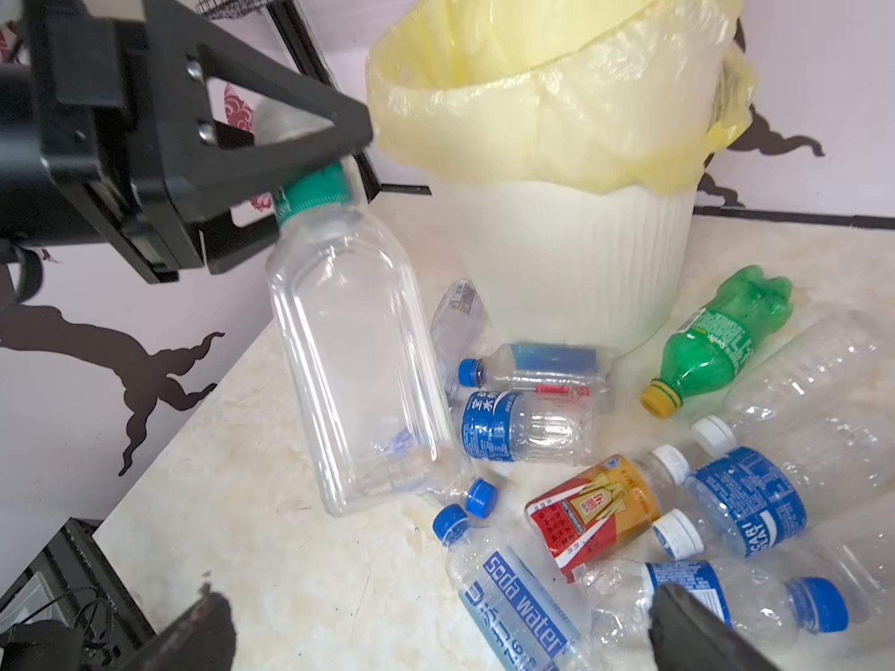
After mirroring the image left-to-right, which would appear higher, the red-labelled bottle seen at column 588, row 512 or the green bottle seen at column 715, row 333?
Options: the red-labelled bottle | the green bottle
Answer:
the green bottle
From the camera's view, which way, left or right, would the green bottle seen at column 715, row 333 need to slide to meet the gripper?
Options: right | left
Answer:
left
